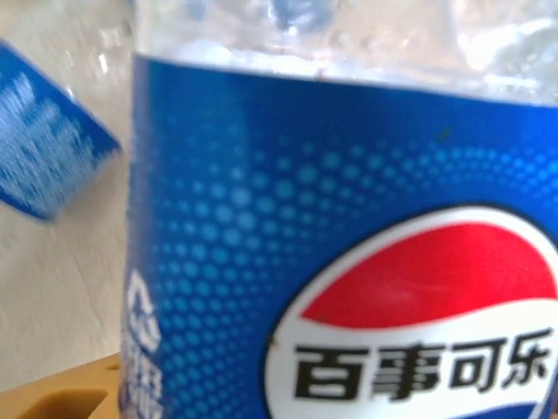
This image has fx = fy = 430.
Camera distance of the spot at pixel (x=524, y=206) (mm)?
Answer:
47 millimeters
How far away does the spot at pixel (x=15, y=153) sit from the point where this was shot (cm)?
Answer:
14 centimeters
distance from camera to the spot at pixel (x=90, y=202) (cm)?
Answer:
20 centimeters
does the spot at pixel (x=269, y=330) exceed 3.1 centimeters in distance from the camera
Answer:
yes
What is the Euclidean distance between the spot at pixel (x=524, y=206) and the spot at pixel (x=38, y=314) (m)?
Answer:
0.20 meters
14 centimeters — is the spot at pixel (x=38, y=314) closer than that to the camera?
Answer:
no
